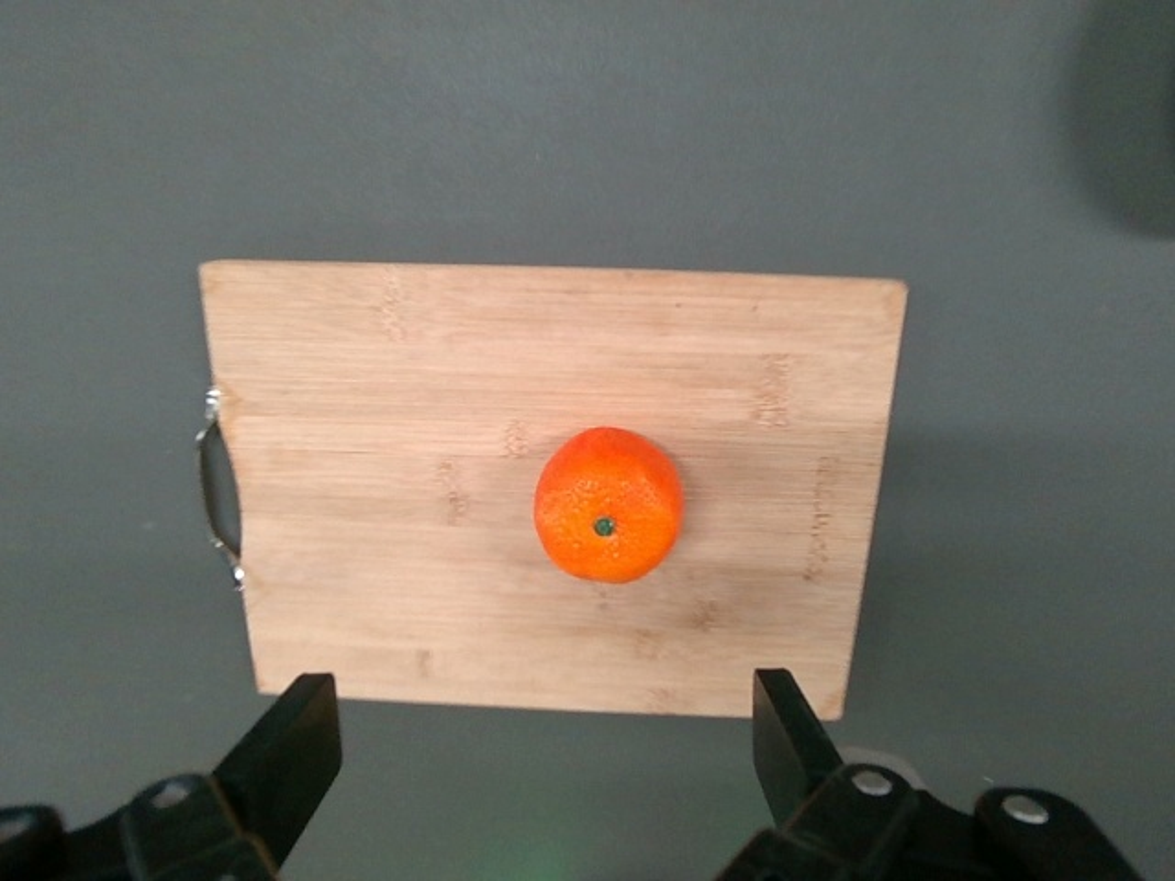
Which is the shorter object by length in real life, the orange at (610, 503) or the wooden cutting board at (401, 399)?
orange

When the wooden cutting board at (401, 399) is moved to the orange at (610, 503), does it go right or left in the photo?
right

